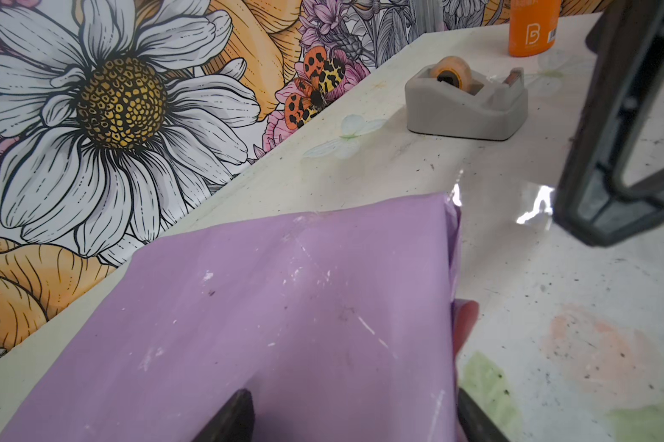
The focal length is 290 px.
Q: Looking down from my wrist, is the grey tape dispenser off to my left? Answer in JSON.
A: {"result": false}
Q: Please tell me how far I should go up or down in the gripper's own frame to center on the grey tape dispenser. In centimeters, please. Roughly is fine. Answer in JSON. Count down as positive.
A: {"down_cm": -8}
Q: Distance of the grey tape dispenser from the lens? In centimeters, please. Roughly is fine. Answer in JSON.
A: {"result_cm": 28}
